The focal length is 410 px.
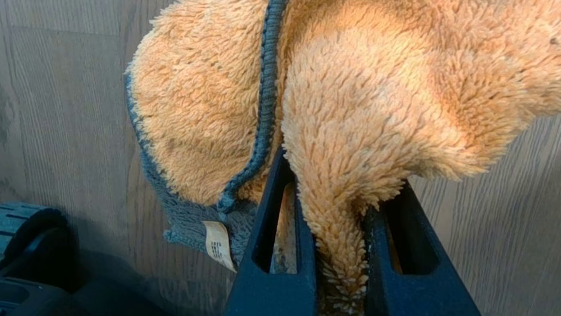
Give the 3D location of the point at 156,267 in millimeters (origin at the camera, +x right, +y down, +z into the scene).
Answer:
(-170, 149, 555)

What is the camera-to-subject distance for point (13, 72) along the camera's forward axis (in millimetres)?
494

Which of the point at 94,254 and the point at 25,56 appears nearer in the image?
the point at 25,56

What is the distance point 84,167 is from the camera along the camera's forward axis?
521 mm

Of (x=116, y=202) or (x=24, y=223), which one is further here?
(x=116, y=202)

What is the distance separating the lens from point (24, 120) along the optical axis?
510 mm

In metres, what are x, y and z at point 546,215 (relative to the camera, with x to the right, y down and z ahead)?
(0.336, 0.073, 0.496)

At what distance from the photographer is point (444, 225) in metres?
0.509

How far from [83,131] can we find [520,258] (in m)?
0.582

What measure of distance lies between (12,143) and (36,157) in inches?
1.32

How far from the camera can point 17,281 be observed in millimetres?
371

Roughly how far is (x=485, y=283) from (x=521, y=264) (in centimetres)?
5.3

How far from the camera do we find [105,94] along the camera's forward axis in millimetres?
492

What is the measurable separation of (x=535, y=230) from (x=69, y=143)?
601 mm

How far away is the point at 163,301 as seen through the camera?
571 mm

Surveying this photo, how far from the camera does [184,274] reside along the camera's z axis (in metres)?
0.555

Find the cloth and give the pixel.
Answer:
(398, 89)
